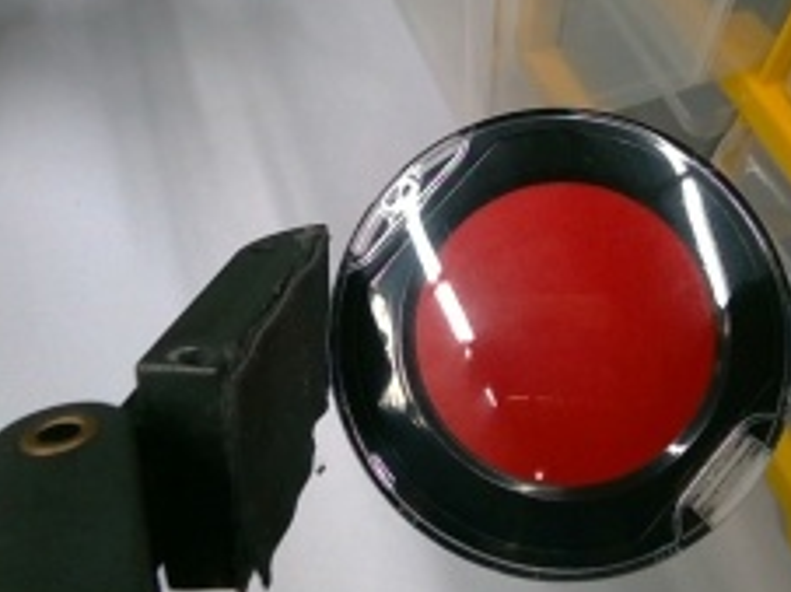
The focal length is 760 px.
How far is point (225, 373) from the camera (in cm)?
6.4
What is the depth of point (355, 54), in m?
0.38
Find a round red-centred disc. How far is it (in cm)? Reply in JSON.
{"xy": [565, 317], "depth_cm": 8.6}
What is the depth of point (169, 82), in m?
0.36
